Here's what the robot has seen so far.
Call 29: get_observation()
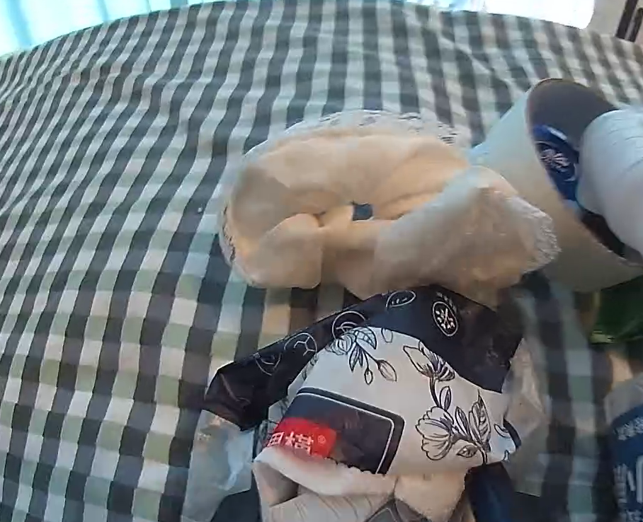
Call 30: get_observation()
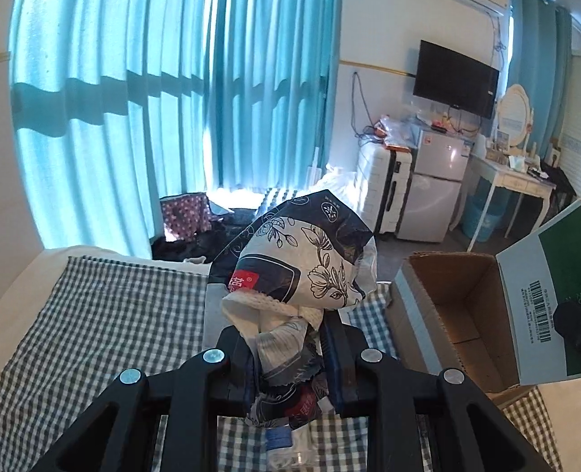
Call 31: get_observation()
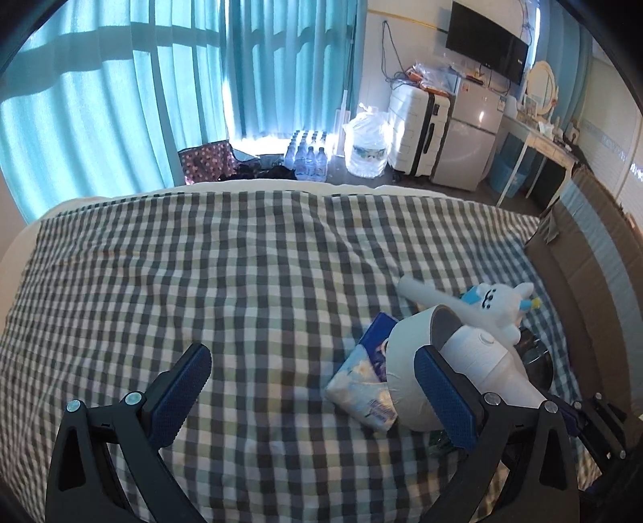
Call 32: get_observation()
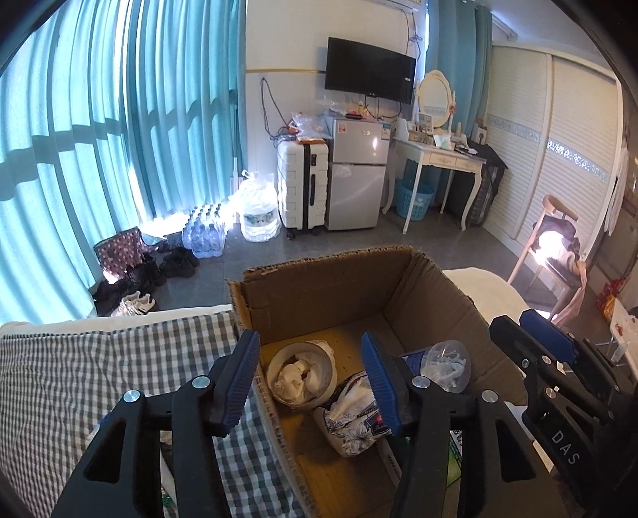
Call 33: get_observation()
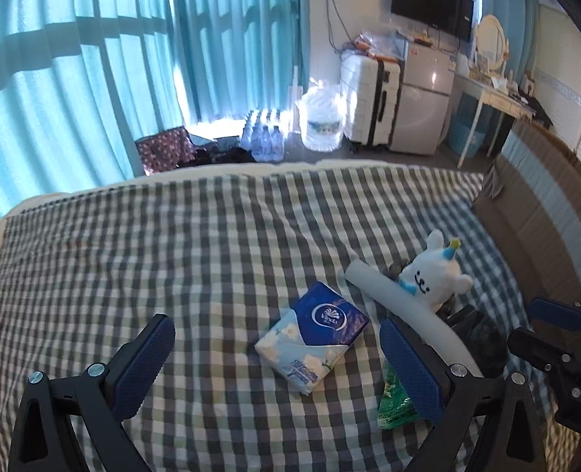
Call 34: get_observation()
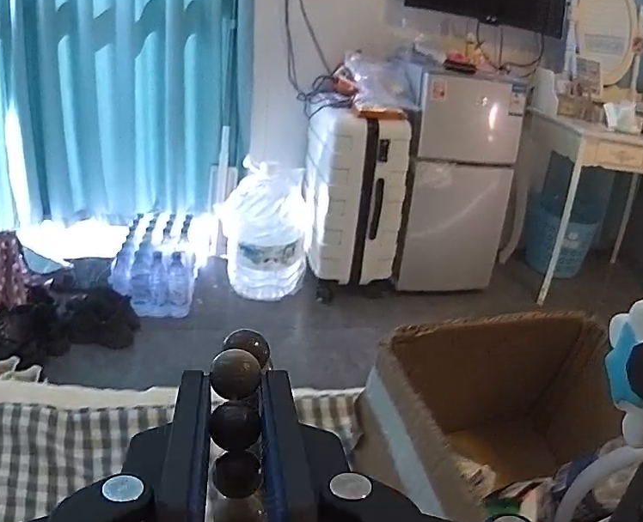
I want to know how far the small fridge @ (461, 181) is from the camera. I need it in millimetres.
around 1770 mm
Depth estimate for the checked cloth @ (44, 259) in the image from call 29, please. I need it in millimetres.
around 179 mm
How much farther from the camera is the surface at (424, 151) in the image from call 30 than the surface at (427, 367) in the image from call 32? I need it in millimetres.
1311 mm
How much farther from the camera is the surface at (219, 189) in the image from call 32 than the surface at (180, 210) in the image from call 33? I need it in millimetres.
1533 mm
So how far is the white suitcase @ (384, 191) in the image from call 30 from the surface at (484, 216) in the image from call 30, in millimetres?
around 816 mm
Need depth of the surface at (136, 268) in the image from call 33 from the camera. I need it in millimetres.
around 213 mm
